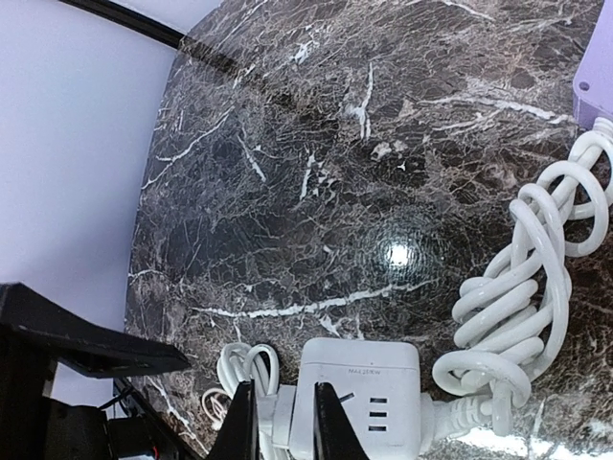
[request] Numbering the items starting from the image's right edge, which gets number 1, the plug at (462, 414) or the socket at (359, 388)?
[1] the socket
[2] the plug
[reply] 2
[request] If the plug at (462, 414) is dragged toward the socket at (359, 388), which side of the plug at (462, 414) leads, left or right?
[1] left
[2] right
[reply] 1
